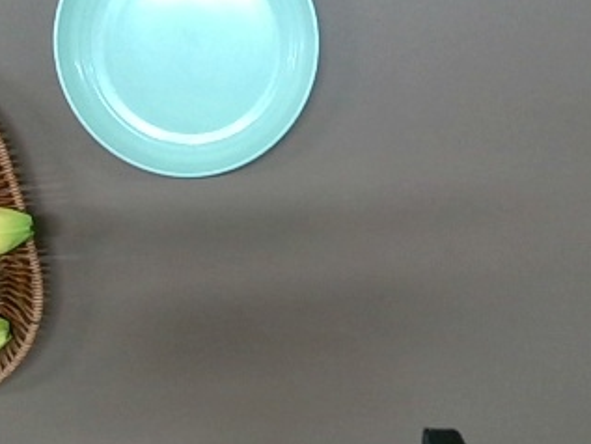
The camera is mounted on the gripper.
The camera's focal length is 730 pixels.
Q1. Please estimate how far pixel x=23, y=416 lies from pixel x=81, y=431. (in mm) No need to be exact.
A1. 51

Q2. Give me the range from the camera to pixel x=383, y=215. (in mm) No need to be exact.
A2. 583

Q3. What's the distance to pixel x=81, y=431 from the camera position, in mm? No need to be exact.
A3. 619

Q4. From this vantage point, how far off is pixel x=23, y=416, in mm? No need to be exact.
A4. 615

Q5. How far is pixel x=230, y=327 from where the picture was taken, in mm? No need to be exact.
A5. 601

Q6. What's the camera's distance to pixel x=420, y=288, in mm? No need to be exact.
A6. 598

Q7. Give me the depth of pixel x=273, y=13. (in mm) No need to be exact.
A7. 534

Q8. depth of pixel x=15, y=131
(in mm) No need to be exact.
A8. 557

